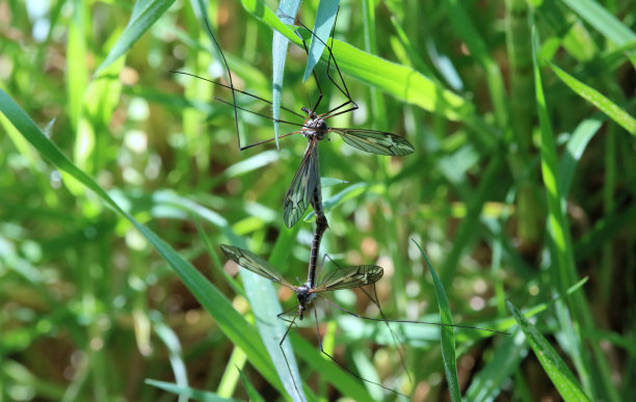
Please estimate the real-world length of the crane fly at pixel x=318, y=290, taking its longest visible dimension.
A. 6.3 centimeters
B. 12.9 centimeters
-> A
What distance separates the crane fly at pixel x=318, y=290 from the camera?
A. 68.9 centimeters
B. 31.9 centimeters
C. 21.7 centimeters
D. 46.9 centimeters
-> C
